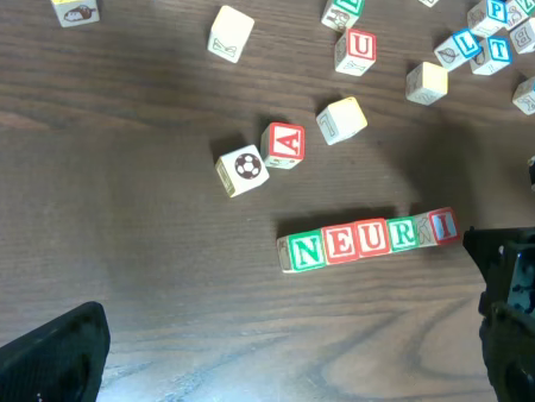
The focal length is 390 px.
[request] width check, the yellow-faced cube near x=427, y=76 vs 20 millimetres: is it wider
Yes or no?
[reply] yes
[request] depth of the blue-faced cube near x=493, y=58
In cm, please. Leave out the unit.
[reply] 42.5
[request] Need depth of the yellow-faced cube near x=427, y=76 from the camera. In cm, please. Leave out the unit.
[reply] 38.6
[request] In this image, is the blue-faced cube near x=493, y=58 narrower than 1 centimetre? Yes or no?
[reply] no
